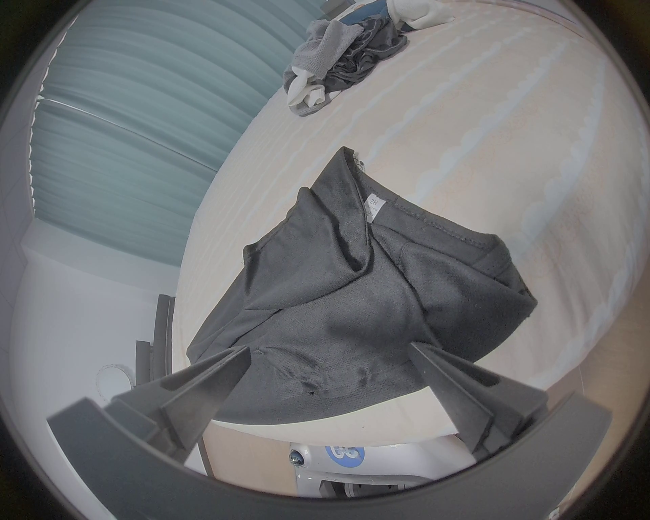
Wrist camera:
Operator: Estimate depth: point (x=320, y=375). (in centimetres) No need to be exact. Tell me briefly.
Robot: Close to 12 cm.
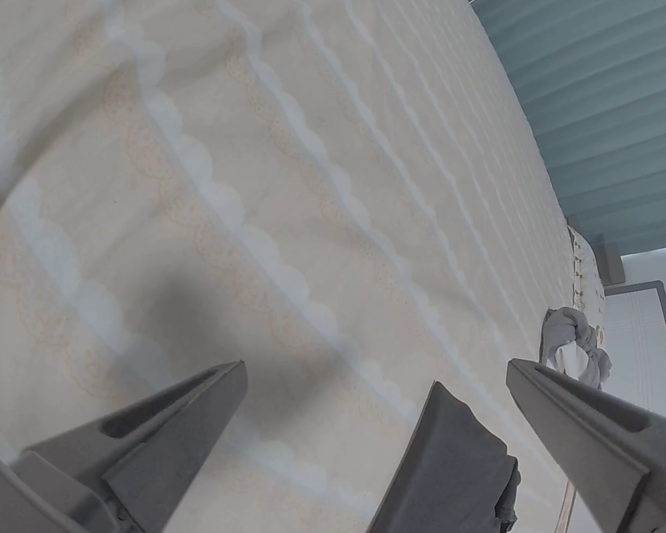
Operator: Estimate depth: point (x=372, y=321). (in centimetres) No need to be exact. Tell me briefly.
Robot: Close to 20 cm.
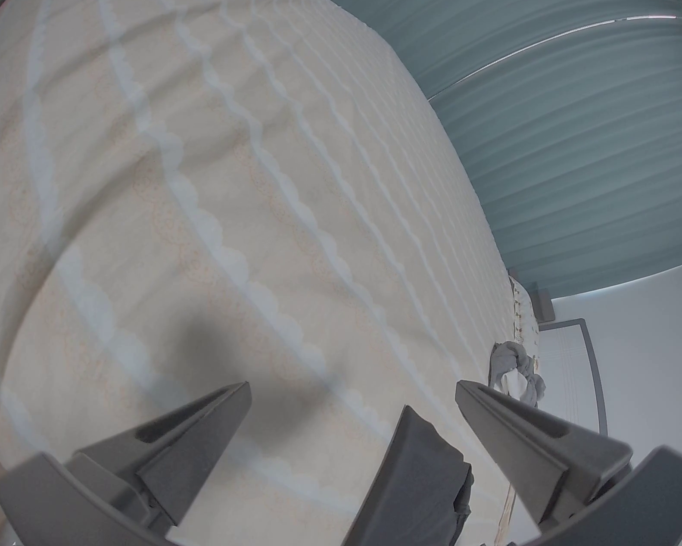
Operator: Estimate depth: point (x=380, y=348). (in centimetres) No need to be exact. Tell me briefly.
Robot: Close to 21 cm.
